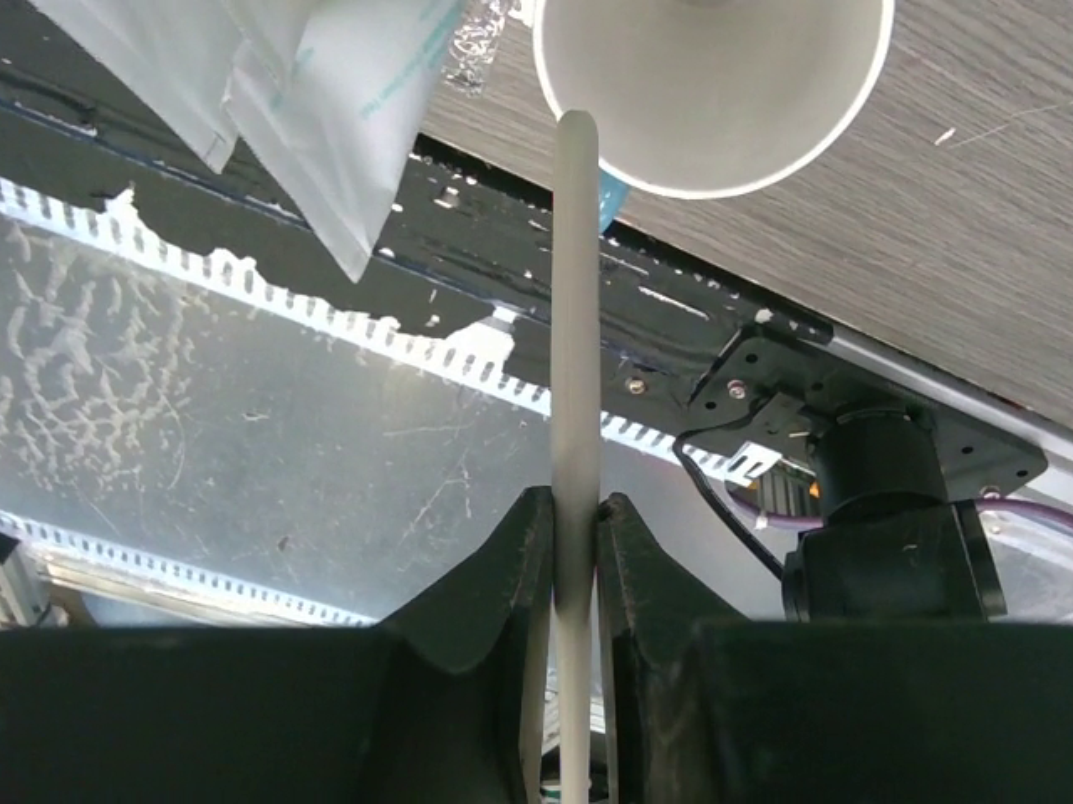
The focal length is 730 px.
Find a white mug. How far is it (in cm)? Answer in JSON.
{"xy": [721, 84], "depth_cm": 21.0}
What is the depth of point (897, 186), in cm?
30.3
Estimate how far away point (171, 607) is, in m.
0.683
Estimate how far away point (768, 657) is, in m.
0.033
